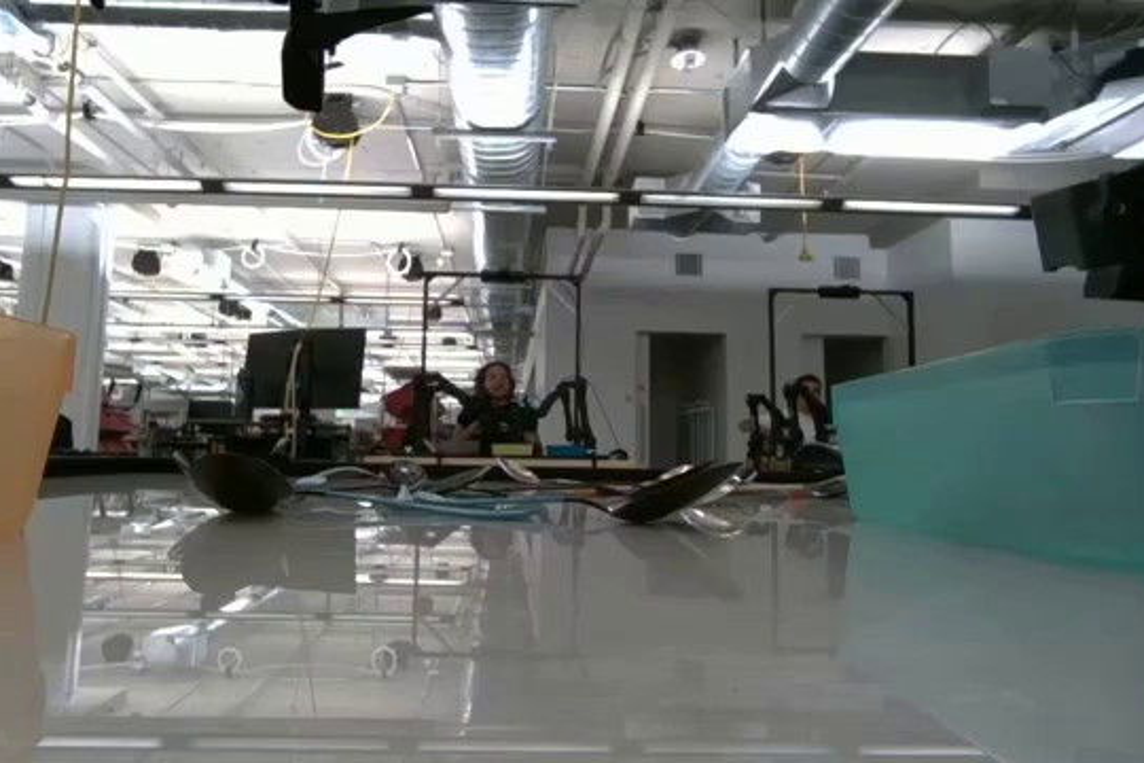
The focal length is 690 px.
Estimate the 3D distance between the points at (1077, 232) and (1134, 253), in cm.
1.9
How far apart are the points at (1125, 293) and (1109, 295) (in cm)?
0.6
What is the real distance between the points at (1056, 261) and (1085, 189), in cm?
3.7
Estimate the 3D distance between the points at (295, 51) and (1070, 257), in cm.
45.4
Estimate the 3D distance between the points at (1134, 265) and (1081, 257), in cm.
8.3
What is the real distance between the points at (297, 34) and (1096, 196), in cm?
46.2
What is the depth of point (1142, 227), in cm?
23.2
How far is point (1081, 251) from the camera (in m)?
0.250
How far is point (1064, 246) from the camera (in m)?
0.261
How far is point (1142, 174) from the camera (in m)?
0.224
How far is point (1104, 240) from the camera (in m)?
0.241
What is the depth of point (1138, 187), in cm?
22.5
